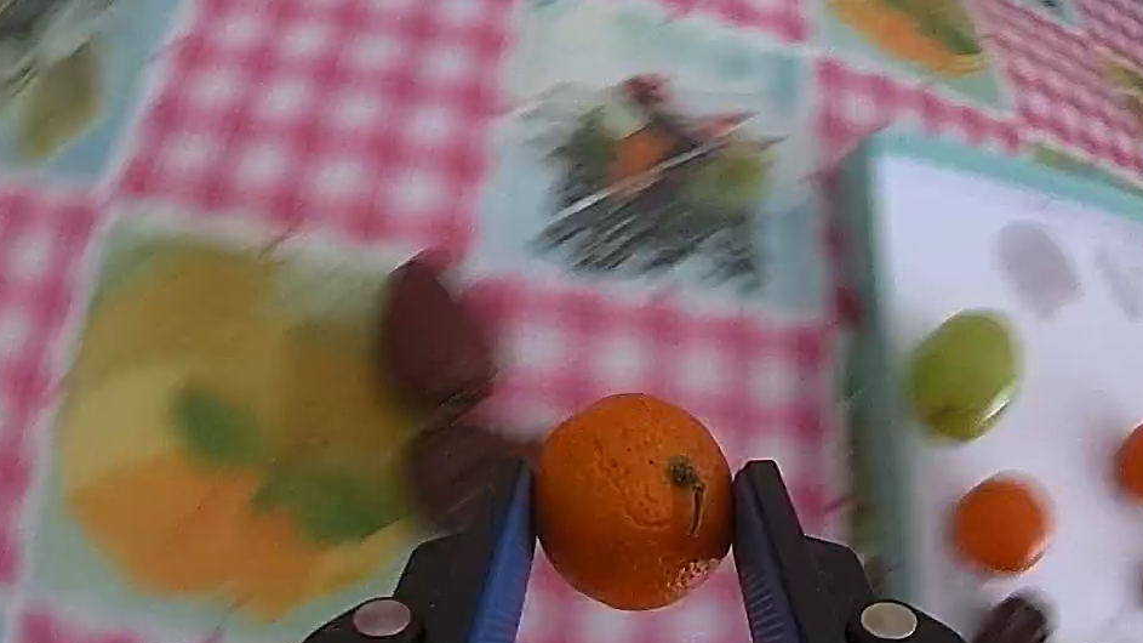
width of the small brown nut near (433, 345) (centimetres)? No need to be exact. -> The small brown nut near (433, 345) has a width of 3 cm.
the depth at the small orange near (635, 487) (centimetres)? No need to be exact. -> The distance between the lens and the small orange near (635, 487) is 11 cm.
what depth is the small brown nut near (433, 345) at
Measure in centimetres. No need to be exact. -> The distance from the camera to the small brown nut near (433, 345) is 19 cm.
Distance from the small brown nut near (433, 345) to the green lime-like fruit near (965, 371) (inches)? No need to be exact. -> distance from the green lime-like fruit near (965, 371) to the small brown nut near (433, 345) is roughly 7 in
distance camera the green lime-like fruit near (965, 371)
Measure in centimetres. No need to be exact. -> From the viewpoint of this photo, the green lime-like fruit near (965, 371) is 23 cm away.
